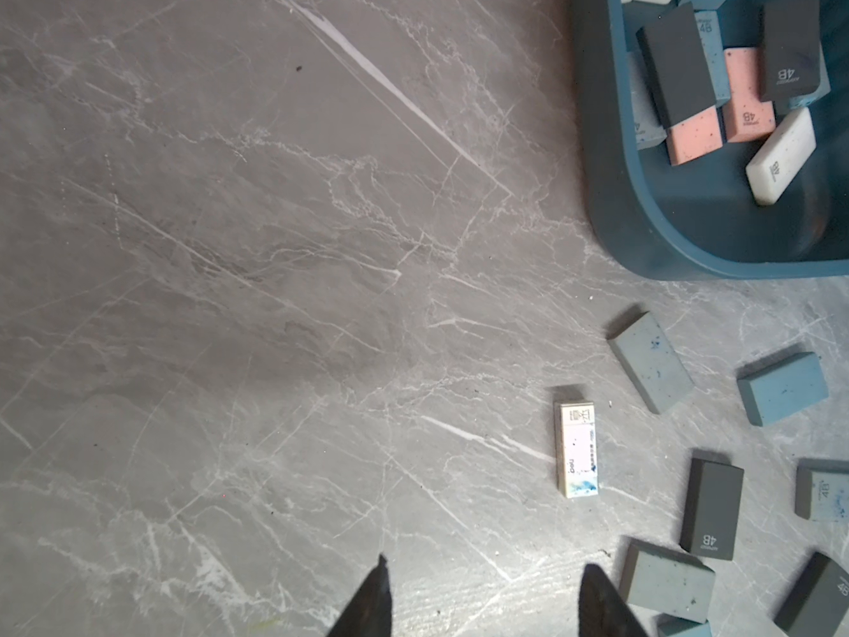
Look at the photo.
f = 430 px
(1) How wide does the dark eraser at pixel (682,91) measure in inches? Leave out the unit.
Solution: 1.1
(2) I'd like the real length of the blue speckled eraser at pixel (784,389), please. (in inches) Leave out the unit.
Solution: 1.9
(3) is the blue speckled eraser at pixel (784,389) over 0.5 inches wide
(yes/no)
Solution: Yes
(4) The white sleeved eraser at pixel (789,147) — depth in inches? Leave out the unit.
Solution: 8.9
